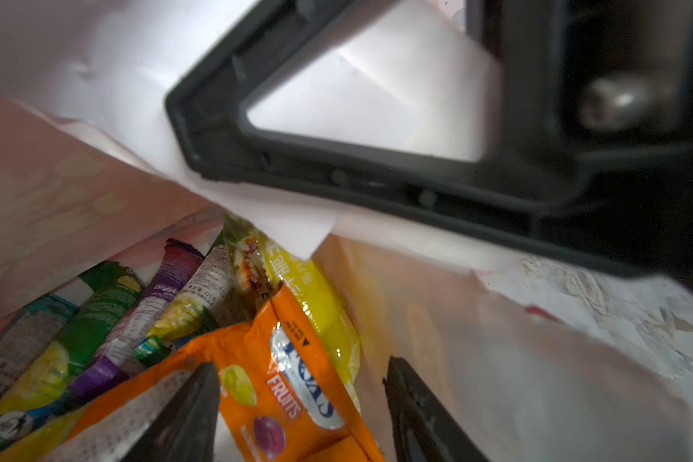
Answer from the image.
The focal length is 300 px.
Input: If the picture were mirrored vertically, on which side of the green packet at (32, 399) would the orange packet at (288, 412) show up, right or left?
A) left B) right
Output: B
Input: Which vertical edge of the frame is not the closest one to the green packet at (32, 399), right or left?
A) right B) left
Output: A
